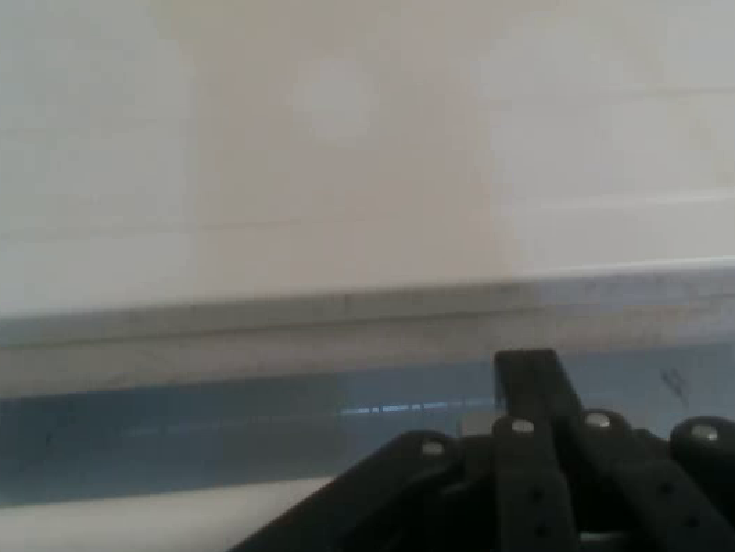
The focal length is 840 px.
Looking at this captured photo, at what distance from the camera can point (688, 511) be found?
106mm

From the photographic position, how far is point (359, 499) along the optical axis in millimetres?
119

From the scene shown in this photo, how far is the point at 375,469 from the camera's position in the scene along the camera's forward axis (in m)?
0.126

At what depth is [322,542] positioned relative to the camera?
109 millimetres

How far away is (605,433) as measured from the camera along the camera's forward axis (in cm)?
13.2

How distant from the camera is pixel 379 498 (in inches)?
4.67

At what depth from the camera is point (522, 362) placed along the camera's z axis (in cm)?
16.5

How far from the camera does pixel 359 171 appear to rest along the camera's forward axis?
230mm

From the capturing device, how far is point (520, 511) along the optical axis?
0.108m
